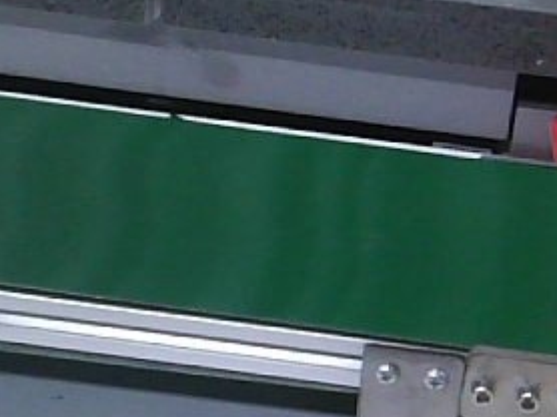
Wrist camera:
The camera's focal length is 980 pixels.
Seen from the camera, the spot at pixel (95, 245) lies at a depth of 35.9 centimeters.
Seen from the camera, the spot at pixel (293, 171) lies at a depth of 41.9 centimeters.
The spot at pixel (257, 15) has a depth from the camera of 60.8 centimeters.
